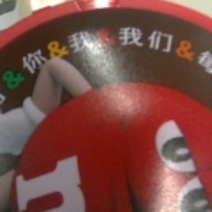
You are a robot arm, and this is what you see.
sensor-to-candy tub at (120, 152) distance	64 mm.
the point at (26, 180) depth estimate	60 mm.
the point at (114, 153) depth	63 mm.
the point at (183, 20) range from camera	70 mm.
